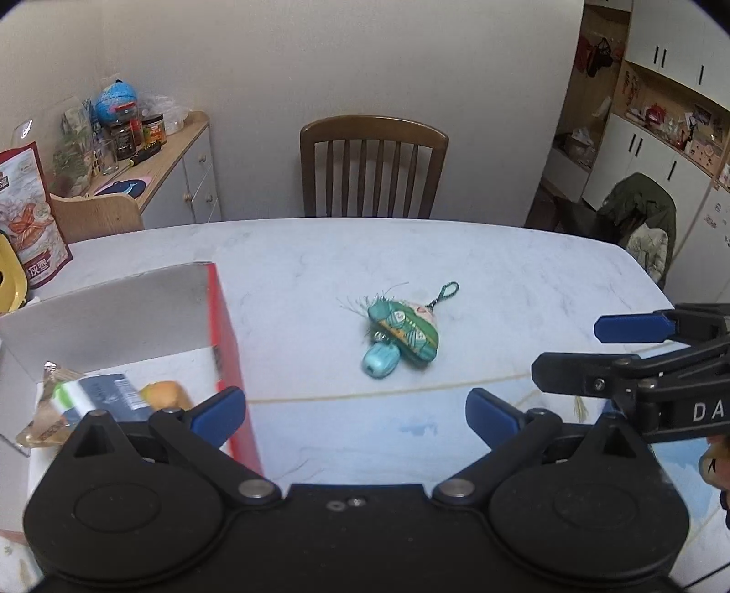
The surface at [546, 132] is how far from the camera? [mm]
1031 millimeters
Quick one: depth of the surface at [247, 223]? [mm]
493 millimeters
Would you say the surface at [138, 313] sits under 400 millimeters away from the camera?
yes
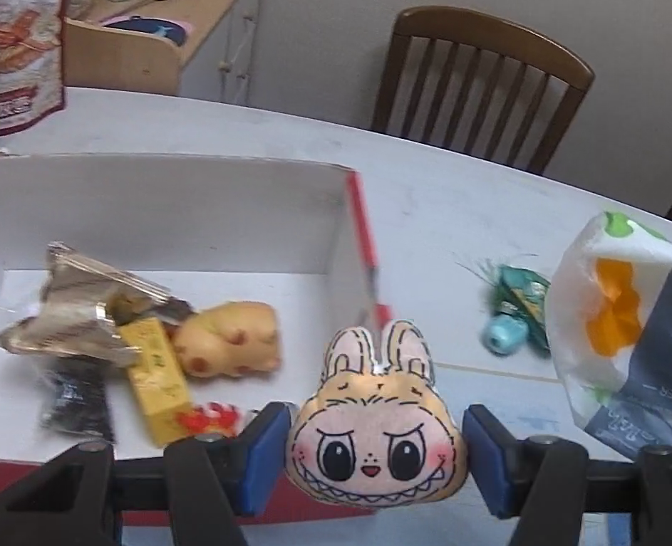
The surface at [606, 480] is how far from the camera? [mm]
85 millimeters
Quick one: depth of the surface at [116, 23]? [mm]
651 millimeters
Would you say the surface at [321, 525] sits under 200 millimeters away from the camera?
no
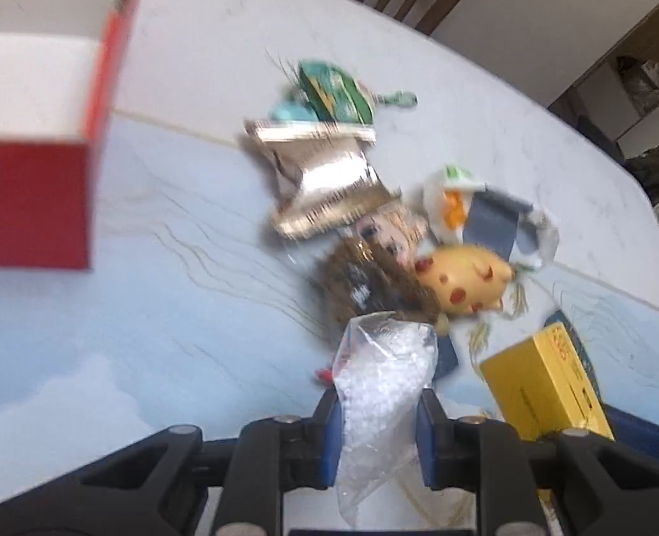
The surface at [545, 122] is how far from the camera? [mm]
585 millimeters
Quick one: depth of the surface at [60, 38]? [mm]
296 millimeters
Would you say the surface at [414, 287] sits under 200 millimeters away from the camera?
no
